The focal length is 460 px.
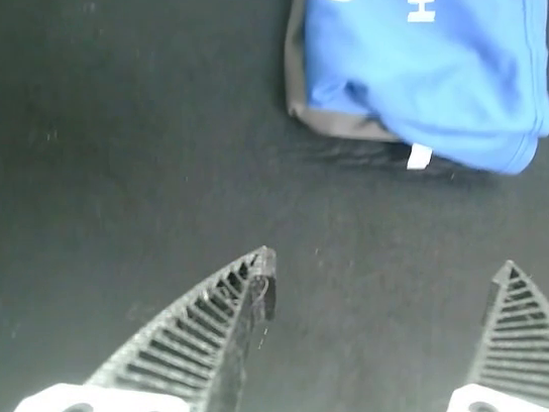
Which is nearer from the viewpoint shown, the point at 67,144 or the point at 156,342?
the point at 156,342

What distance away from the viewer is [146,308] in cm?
31.5

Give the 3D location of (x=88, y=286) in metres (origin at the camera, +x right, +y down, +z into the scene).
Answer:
(-0.125, 0.054, 0.315)

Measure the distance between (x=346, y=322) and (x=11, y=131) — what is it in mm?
272

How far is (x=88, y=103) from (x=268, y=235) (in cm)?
16.3

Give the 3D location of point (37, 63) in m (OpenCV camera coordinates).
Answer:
(-0.173, -0.105, 0.339)

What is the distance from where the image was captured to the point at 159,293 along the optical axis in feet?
1.040

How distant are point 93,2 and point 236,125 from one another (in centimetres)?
14.5

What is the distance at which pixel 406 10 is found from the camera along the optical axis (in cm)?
31.3

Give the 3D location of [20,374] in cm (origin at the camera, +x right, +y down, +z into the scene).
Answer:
(-16.2, 10.7, 30.2)

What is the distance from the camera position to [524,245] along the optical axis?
1.121 ft

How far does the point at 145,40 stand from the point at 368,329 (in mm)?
269

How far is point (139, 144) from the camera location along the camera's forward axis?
0.335 meters

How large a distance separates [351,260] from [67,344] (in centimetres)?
19.9

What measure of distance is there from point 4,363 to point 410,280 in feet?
0.908

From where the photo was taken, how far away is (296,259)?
1.078 feet

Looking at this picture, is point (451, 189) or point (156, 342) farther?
point (451, 189)

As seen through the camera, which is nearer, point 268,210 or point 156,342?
point 156,342

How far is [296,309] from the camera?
1.057 feet

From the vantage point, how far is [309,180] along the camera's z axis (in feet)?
1.115

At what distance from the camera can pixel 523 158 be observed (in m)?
0.325
